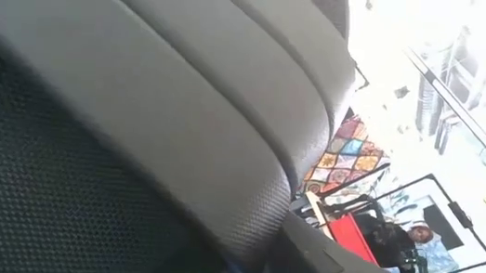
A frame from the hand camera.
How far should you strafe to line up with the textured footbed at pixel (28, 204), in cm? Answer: The off-center distance of the textured footbed at pixel (28, 204) from the gripper centerline is 6.4 cm left.
